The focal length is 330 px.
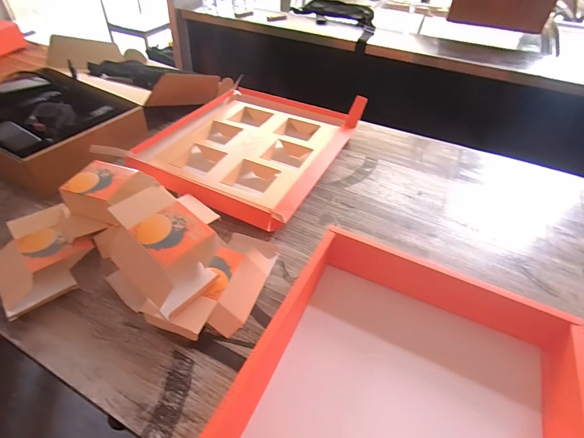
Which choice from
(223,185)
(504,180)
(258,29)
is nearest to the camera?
(223,185)

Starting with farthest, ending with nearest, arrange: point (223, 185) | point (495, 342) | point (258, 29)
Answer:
1. point (258, 29)
2. point (223, 185)
3. point (495, 342)

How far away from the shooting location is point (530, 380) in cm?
44.5

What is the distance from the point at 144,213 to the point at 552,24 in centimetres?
146.9

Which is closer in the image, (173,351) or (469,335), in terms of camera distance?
(173,351)

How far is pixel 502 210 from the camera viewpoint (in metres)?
0.647

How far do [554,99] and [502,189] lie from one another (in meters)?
0.469

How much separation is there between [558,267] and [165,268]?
1.970 ft

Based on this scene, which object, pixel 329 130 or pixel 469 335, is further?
pixel 329 130

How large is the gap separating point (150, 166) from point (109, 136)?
12.9 centimetres

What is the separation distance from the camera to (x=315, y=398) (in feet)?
1.410

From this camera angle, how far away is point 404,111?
1222mm

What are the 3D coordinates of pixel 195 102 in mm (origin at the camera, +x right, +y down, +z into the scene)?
(-238, -282, 797)

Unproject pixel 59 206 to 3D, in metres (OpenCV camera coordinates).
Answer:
(-0.394, -0.020, 0.538)

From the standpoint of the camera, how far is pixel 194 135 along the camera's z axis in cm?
73.5

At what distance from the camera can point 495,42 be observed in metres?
1.242

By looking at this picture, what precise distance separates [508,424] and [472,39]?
130.2cm

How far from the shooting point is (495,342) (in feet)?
1.537

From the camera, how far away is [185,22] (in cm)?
131.0

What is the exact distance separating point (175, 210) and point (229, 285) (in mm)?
136

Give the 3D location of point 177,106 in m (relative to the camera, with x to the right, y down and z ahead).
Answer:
(-0.270, -0.264, 0.765)

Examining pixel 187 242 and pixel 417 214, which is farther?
pixel 417 214

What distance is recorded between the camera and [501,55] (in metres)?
1.220
